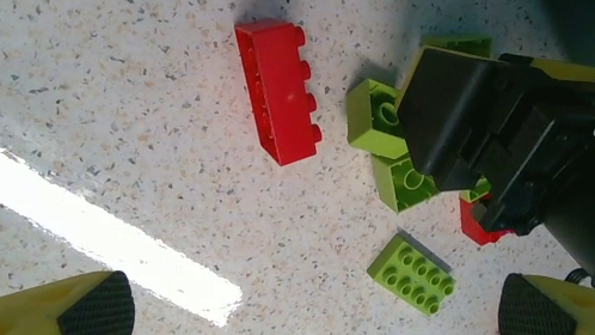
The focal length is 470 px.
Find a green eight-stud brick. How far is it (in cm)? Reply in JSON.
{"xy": [400, 269], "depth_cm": 29.6}
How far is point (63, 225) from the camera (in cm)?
21.7
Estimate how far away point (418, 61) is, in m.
0.214
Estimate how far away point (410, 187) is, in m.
0.263
